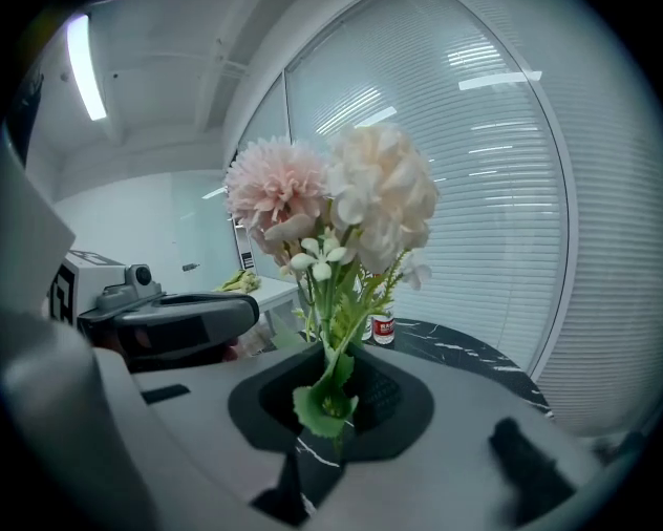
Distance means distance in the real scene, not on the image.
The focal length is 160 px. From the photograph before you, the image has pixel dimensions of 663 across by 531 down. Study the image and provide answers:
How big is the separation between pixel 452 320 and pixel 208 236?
116.08 inches

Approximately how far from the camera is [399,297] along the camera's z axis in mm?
612

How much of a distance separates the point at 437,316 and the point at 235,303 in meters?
0.641

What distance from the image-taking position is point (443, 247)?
17.87 inches

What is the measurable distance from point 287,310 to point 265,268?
1.817ft

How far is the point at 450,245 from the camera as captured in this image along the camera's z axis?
0.434m

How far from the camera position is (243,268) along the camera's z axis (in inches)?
97.00

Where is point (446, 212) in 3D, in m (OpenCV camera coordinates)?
(0.365, -0.168, 0.420)

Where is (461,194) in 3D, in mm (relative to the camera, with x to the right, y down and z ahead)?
(392, -215, 372)

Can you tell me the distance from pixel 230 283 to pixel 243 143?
152.6 centimetres

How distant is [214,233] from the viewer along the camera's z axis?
2.166m

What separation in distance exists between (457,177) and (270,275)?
154.6 centimetres

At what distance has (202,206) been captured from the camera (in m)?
2.011

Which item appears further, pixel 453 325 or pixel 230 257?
pixel 230 257

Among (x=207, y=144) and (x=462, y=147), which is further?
(x=207, y=144)

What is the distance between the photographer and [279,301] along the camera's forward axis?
1.010 metres

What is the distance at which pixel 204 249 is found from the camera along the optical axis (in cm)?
206.2

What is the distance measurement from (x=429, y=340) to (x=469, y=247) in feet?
1.040

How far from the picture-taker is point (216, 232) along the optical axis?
218.5cm

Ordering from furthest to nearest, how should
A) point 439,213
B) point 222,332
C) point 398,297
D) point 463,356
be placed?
1. point 398,297
2. point 439,213
3. point 463,356
4. point 222,332

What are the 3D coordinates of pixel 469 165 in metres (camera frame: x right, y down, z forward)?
(0.408, -0.297, 0.326)

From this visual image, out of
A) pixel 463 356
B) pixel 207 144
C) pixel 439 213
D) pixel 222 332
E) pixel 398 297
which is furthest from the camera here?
pixel 207 144

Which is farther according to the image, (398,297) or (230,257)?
(230,257)
